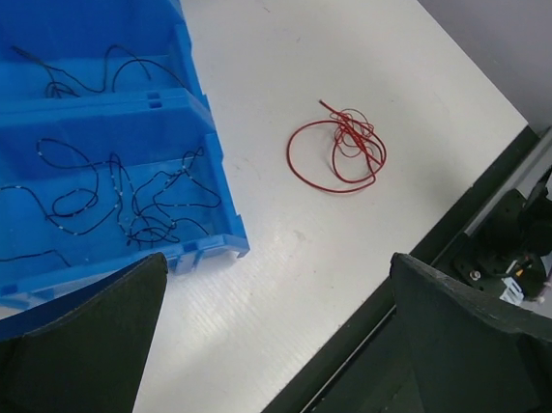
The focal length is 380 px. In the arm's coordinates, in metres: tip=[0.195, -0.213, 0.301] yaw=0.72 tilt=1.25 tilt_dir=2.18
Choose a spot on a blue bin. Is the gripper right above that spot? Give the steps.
Blue bin: pixel (96, 179)
Going straight down, the gripper lands at: (201, 320)
Gap right in the image ≈ -0.126 m
Gap up in the image ≈ 0.146 m
Image right, in the arm's axes = (cos(yaw), sin(yaw)) = (cos(0.72), sin(0.72)) = (0.752, 0.659)
Image up, in the arm's axes = (-sin(yaw), cos(yaw)) = (-0.659, 0.752)
Move = gap right × image right + gap up × image up = -0.126 × (0.752, 0.659) + 0.146 × (-0.659, 0.752) = (-0.191, 0.027) m
Goal = tip + move = (0.195, -0.213) + (-0.191, 0.027) = (0.004, -0.186) m
Distance to move = √((-0.191)² + 0.027²) = 0.193 m
Lined up (within 0.02 m)? 0.193 ≥ 0.02, so no
